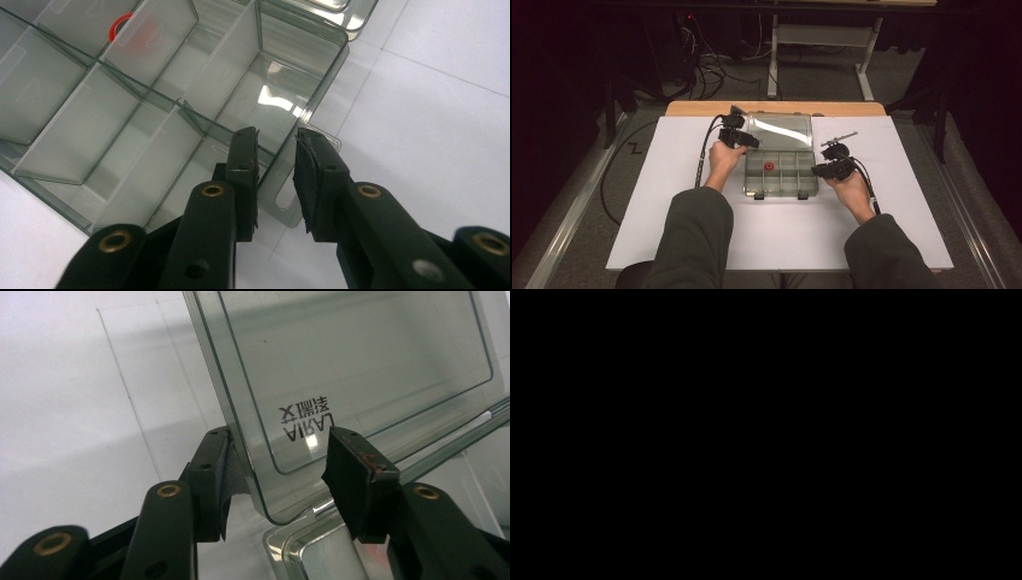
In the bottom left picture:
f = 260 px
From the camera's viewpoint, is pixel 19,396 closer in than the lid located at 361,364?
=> yep
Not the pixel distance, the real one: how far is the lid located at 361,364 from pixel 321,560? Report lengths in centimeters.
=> About 12.5 cm.
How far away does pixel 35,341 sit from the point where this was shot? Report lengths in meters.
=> Close to 0.121 m.
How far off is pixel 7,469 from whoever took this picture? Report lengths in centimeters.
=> 10.7 cm or so.
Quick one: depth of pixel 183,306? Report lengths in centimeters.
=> About 14.8 cm from the camera.
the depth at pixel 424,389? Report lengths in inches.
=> The camera is 7.3 in from pixel 424,389.
